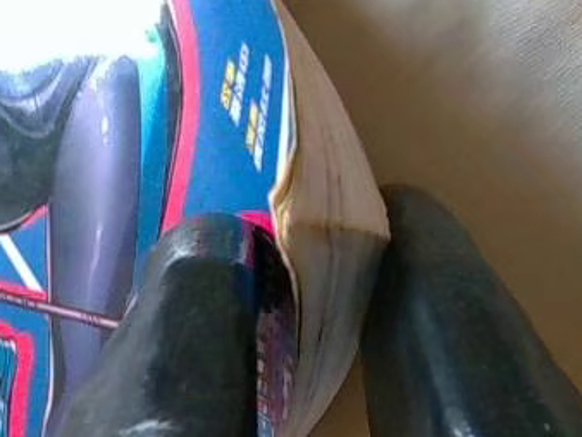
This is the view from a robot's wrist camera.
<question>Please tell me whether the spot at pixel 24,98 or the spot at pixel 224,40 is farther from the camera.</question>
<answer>The spot at pixel 24,98</answer>
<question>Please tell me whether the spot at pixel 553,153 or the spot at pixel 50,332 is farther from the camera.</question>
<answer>The spot at pixel 50,332</answer>
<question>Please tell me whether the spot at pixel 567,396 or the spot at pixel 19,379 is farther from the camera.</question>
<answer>The spot at pixel 19,379</answer>
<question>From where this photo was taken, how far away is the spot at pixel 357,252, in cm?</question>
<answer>Approx. 8.0 centimetres</answer>
